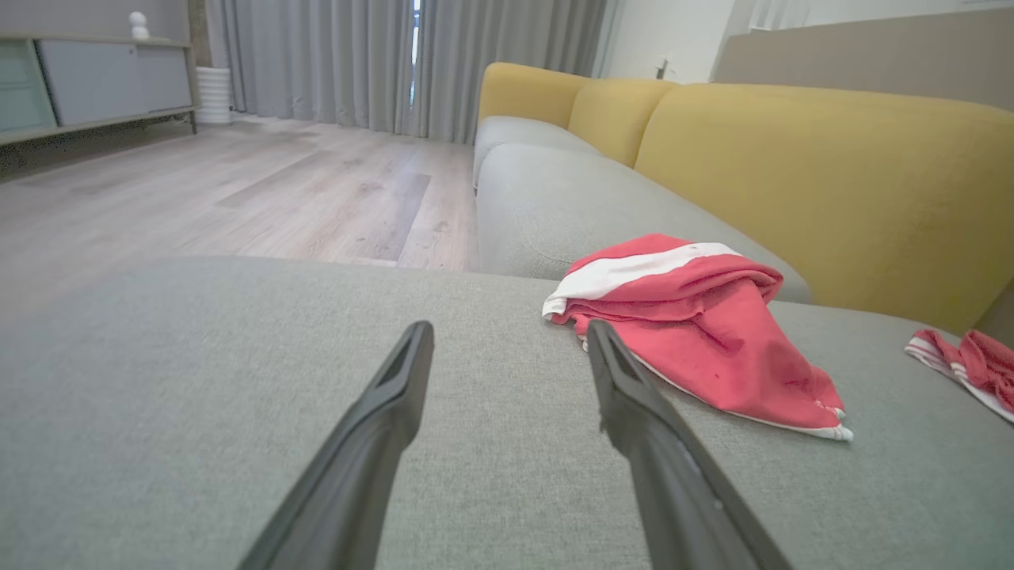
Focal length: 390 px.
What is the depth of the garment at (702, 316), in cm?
30.0
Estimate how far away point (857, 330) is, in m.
0.439
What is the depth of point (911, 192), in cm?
59.0
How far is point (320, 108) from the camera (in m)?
3.180
